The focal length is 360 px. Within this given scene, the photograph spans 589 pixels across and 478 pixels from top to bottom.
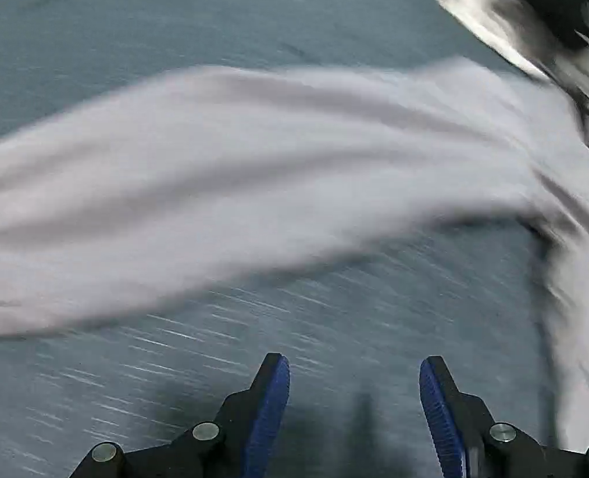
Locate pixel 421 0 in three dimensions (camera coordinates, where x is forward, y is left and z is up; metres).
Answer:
(0.415, -0.167, 0.356)

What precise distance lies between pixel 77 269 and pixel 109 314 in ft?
0.092

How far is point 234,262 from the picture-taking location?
0.602ft

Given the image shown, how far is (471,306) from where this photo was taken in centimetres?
19.6

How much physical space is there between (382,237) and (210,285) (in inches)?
3.98

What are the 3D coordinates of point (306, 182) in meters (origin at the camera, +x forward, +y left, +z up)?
(0.197, -0.006, 0.032)

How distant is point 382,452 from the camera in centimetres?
15.0

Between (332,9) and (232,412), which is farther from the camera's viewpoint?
(332,9)

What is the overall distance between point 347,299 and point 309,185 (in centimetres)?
6.6

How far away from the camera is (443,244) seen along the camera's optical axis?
0.701 feet

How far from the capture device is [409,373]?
0.568 feet

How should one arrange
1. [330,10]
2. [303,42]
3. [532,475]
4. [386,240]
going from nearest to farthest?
1. [532,475]
2. [386,240]
3. [303,42]
4. [330,10]

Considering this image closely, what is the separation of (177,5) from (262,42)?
12.7 cm

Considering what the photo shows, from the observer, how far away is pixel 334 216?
196 millimetres

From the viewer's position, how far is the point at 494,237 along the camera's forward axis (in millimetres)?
221

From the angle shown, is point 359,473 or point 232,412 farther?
point 359,473

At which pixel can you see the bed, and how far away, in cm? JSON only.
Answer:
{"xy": [118, 45], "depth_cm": 26.4}

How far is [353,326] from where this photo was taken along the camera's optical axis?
183mm
